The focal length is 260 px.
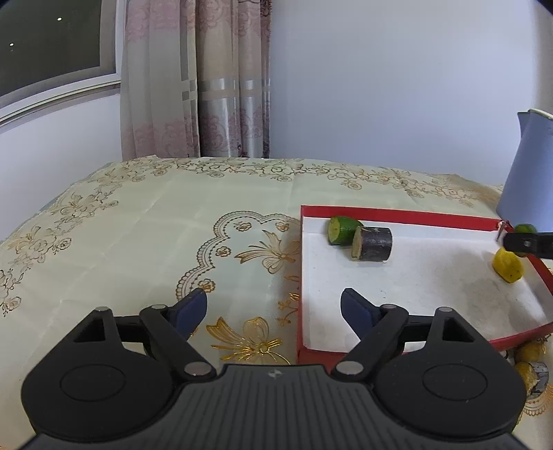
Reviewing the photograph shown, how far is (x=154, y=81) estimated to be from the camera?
0.605m

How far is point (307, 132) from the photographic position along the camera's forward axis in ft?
3.705

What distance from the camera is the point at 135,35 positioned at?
0.519 m

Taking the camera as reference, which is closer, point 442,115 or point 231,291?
point 231,291

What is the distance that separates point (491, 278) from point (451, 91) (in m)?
0.875

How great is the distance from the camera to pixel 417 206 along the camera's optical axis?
0.370m

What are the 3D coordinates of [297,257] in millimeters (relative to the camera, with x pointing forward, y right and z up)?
(267, 23, -28)

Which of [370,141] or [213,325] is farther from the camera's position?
[370,141]

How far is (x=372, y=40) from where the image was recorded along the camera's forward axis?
776 mm

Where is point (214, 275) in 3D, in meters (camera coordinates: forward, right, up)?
(0.243, -0.058, -0.044)

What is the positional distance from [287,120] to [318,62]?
320 millimetres

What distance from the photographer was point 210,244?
28.5cm

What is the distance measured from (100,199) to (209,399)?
0.451 m

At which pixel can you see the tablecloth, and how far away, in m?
[138,225], 0.313 m

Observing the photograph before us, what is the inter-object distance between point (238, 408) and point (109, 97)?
0.946 metres

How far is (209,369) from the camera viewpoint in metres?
0.060

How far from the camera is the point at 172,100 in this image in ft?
2.168

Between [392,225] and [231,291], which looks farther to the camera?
[392,225]
